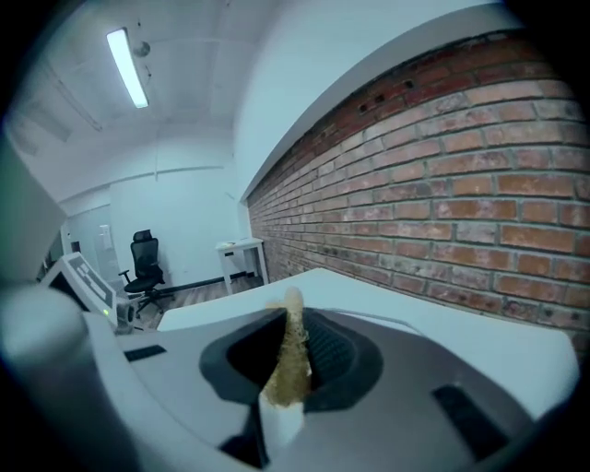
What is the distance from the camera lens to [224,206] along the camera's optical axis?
7.499ft

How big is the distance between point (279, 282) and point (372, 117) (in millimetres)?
688

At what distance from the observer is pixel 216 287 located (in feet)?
7.134

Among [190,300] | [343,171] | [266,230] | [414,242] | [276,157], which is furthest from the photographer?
[190,300]

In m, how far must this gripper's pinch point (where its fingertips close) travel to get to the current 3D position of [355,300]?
0.301

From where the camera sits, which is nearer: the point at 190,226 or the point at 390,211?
the point at 390,211

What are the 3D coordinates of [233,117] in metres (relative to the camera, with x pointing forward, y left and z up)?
(2.004, 1.153, 2.285)

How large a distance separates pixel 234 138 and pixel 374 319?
9.529 feet

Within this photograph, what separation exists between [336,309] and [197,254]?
102.02 inches

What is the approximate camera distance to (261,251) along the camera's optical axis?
1.767 metres

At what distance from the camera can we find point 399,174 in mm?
351

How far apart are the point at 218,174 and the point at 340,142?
94.85 inches

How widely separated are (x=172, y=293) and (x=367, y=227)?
10.114 feet

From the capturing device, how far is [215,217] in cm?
223.9

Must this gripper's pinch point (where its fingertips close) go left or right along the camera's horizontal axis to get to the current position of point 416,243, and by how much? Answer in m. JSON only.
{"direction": "right", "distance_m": 0.370}

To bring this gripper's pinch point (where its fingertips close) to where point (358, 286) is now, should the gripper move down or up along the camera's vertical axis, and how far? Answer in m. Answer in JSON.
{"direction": "down", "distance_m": 0.092}

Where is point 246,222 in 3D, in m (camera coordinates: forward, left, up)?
(2.363, 0.852, 0.293)

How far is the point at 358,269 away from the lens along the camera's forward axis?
1.830 feet

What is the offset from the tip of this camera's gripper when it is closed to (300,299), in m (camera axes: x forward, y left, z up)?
(0.012, -0.011, 0.000)

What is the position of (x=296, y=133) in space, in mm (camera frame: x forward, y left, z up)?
(625, -6, 552)

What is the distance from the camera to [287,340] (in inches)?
3.81

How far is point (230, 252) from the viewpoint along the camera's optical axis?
157.9cm

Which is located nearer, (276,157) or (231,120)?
(276,157)

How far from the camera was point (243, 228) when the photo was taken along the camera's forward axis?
2357 mm

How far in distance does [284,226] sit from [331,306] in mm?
873

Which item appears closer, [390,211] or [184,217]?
[390,211]

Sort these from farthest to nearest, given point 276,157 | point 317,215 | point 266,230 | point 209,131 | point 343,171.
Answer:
point 209,131 > point 266,230 > point 276,157 > point 317,215 > point 343,171
